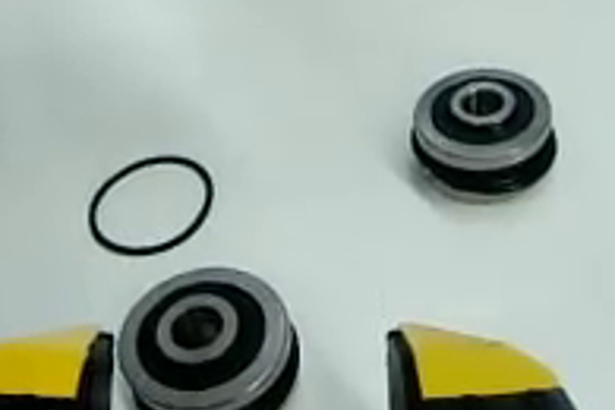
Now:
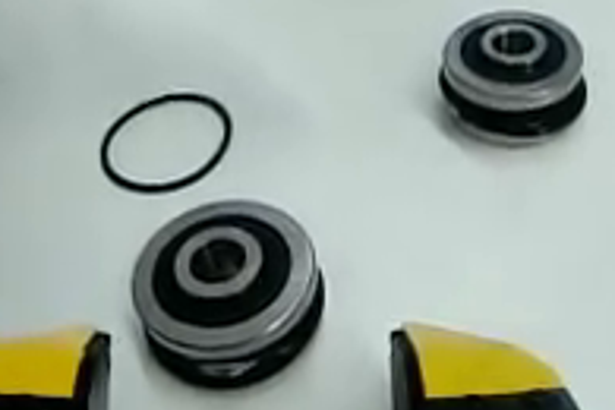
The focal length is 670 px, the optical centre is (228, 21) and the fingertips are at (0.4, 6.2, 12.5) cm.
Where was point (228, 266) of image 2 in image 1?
[207, 332]
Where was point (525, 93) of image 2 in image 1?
[495, 152]
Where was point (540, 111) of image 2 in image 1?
[511, 169]
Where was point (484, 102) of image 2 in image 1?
[455, 163]
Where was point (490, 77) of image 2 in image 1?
[460, 139]
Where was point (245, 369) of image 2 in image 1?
out of view
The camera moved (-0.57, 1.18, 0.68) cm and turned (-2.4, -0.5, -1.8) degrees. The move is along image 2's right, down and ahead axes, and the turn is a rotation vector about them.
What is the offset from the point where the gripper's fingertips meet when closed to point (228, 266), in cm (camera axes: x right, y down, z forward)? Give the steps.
Match in image 1: (207, 332)
Lens distortion: too large to triangulate
Depth by eye: about 13.8 cm
Right of the camera: about 0.0 cm
Down from the camera: about 5.3 cm
Offset = (right, down, depth) - fingertips = (0.0, 5.3, 13.8) - (0.4, 6.2, 12.5) = (-0.4, -0.9, 1.3) cm
Is that point where the fingertips would close? maybe
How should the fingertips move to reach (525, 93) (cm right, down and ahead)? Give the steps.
Match in image 1: (495, 152)
Lens distortion: too large to triangulate
Depth by eye: about 16.4 cm
Right of the camera: about 7.8 cm
Down from the camera: about 1.9 cm
Offset = (right, down, depth) - fingertips = (7.8, 1.9, 16.4) - (0.4, 6.2, 12.5) = (7.4, -4.3, 3.9) cm
Is that point where the fingertips would close? no
